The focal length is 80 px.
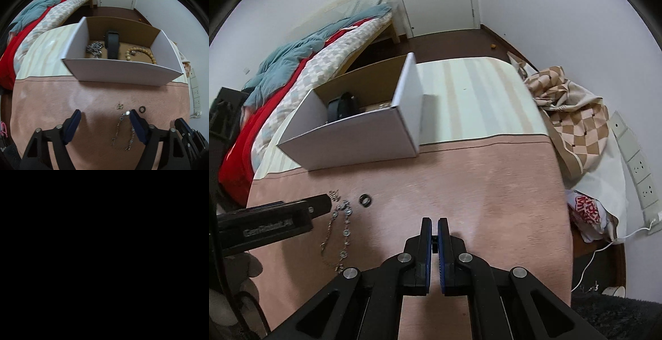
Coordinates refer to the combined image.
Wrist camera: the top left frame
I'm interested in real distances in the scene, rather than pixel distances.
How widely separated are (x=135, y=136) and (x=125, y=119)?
0.130ft

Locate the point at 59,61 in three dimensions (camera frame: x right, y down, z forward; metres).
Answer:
(-0.106, -0.064, 0.156)

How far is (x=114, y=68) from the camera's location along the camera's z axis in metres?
0.094

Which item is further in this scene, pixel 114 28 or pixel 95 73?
pixel 114 28

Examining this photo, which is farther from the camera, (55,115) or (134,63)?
(55,115)

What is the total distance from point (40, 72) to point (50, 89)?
0.064m

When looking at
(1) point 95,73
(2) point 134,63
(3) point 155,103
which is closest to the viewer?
(2) point 134,63

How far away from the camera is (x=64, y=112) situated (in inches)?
5.00

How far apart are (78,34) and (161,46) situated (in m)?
0.172

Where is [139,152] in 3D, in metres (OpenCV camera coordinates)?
(0.066, 0.124, 0.108)

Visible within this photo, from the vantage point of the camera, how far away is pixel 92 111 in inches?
5.13

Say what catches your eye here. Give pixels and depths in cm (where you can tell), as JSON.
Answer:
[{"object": "white cardboard box", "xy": [117, 72], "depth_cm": 10.3}, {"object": "silver chain bracelet", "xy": [122, 132]}, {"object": "black ring", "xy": [142, 108]}, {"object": "small silver earring", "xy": [120, 106], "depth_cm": 13.4}, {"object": "wooden bead bracelet", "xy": [141, 53]}, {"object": "black watch", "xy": [112, 45], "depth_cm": 12.3}]

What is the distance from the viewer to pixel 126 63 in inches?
3.20

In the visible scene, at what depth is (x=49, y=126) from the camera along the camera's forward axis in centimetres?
11.6

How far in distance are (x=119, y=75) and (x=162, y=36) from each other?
0.469 feet

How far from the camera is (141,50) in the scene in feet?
0.539

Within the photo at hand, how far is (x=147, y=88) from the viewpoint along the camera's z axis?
0.144 meters

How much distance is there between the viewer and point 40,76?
14.4 centimetres
